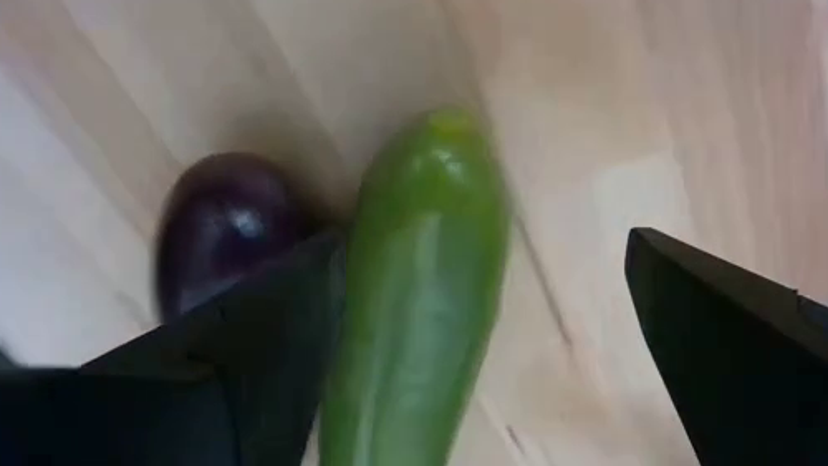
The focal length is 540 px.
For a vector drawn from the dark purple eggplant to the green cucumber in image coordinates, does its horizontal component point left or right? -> right
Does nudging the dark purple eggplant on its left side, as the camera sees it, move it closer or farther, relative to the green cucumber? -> closer
